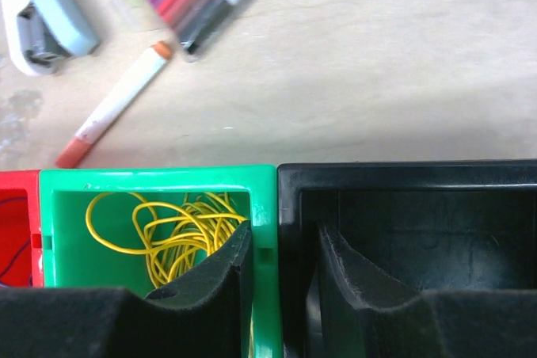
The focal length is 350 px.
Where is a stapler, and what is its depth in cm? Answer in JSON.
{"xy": [51, 36], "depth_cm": 24.1}
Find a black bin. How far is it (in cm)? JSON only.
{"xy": [464, 226], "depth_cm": 18.1}
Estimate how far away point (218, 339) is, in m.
0.063
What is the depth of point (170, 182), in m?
0.146
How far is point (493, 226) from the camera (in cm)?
17.7
